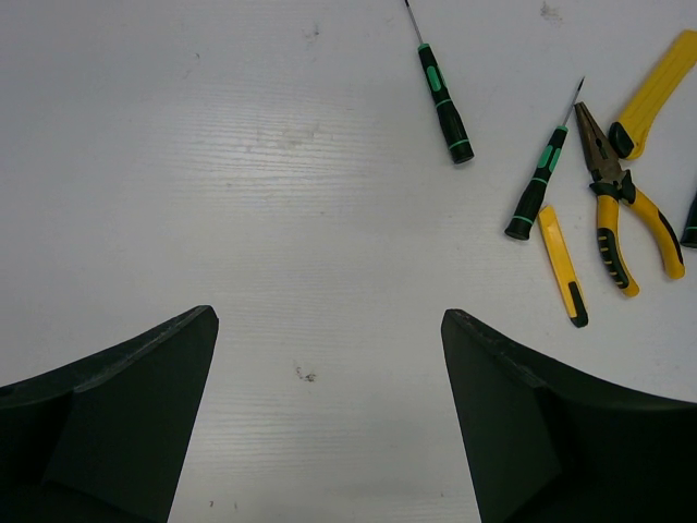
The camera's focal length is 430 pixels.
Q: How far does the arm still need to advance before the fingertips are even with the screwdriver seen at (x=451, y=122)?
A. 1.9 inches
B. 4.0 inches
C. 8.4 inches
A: C
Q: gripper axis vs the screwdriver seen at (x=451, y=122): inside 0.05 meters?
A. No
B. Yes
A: A
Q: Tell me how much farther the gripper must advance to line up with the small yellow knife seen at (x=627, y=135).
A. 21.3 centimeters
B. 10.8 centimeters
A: A
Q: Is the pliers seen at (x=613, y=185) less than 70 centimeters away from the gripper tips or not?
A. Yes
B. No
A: A
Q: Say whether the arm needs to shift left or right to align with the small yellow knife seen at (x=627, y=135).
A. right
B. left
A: A
